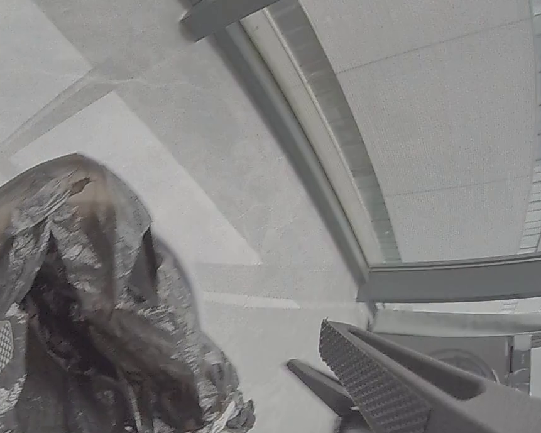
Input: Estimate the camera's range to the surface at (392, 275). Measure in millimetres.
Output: about 1659 millimetres
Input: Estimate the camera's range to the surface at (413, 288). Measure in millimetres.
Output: about 1601 millimetres
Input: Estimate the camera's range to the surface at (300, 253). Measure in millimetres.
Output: about 1125 millimetres
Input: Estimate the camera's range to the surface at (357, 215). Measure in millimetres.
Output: about 1419 millimetres
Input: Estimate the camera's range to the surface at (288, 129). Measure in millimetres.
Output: about 991 millimetres
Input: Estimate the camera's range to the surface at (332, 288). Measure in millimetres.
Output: about 1397 millimetres
